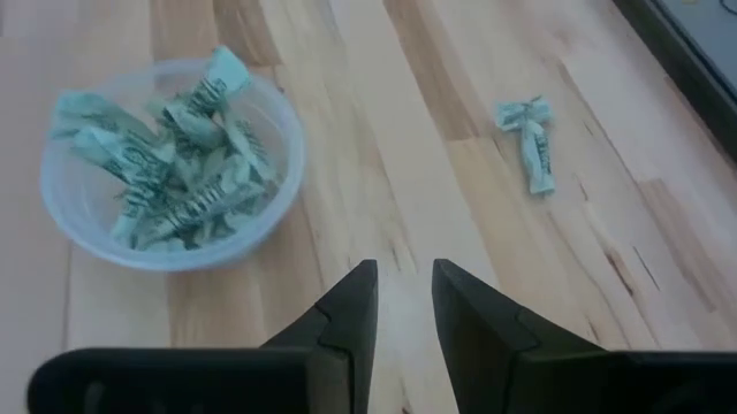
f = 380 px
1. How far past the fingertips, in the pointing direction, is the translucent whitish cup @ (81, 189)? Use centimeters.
5.2 cm.
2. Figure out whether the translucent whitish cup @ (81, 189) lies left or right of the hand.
Left.
